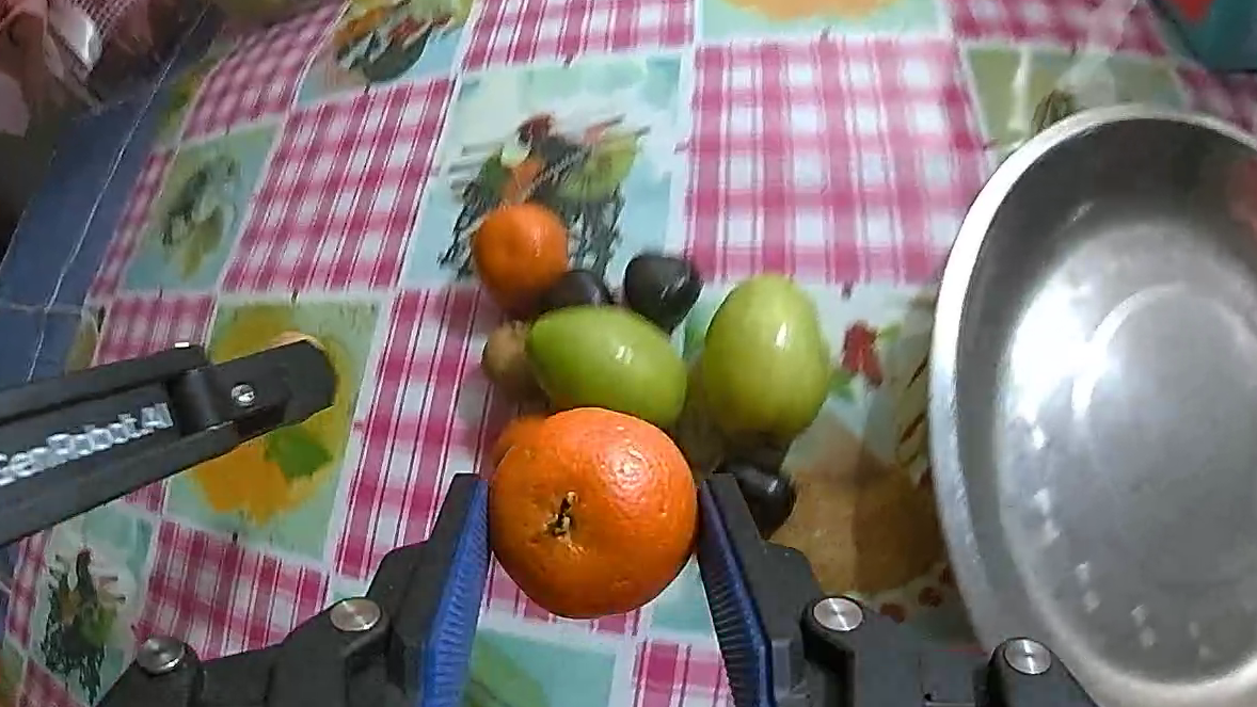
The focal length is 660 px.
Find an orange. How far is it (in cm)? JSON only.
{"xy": [592, 503], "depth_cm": 10.1}
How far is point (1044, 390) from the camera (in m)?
0.17
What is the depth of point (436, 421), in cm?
24.1
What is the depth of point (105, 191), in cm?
42.0
